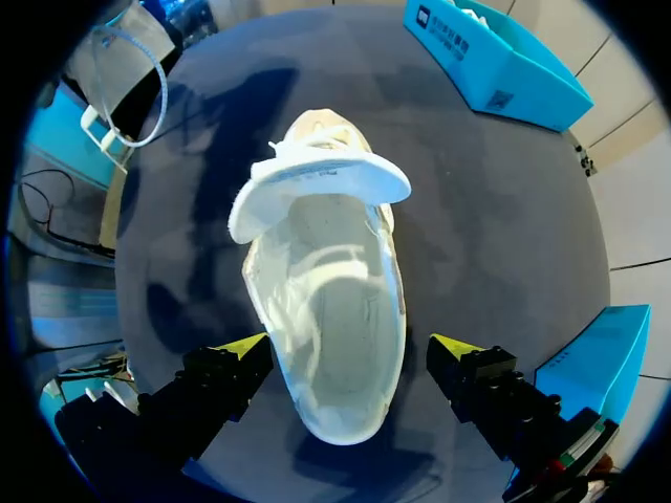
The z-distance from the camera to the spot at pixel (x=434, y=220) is 230 mm.
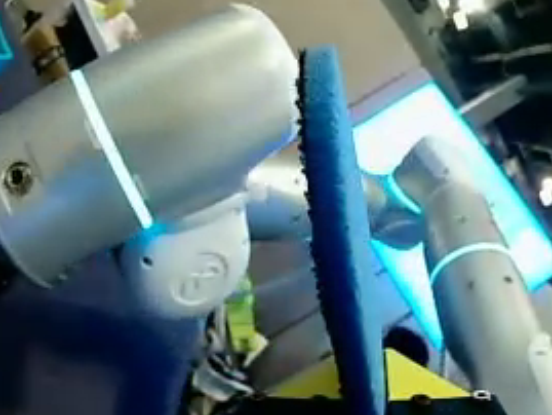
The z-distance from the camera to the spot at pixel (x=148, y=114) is 198 mm.
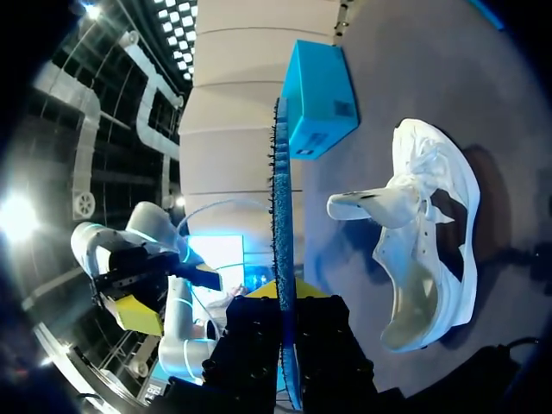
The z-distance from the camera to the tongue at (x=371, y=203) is 121 mm.
